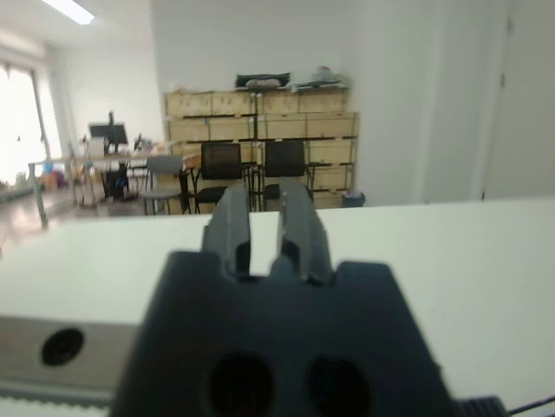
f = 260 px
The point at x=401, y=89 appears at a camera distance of two hundred thirty-five centimetres.
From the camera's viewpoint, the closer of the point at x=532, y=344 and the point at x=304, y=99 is the point at x=532, y=344.
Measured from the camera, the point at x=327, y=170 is two hundred sixty-seven centimetres away.
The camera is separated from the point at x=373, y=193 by two hundred sixty-two centimetres.
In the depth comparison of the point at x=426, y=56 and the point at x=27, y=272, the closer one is the point at x=27, y=272.
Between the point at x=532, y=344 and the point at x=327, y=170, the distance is two hundred fifty-four centimetres.
